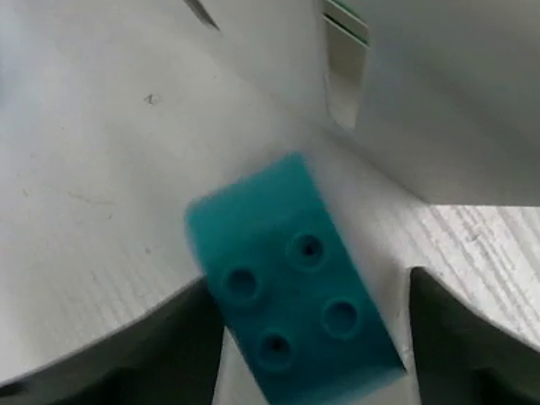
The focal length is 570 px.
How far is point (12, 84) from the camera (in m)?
0.163
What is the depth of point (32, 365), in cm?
16.3
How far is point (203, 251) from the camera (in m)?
0.126
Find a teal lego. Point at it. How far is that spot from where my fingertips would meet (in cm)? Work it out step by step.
Where the fingertips would meet: at (317, 283), depth ≈ 14.9 cm
Teal lego: at (300, 314), depth ≈ 12.3 cm
Forward = object depth - fingertip depth = 12.3 - 14.9 = -2.6 cm
Right of the fingertips ≈ -0.3 cm
Down from the fingertips ≈ 0.3 cm
Straight-line distance = √(forward² + right² + down²) = √((-2.6)² + (-0.3)² + 0.3²) = 2.6 cm
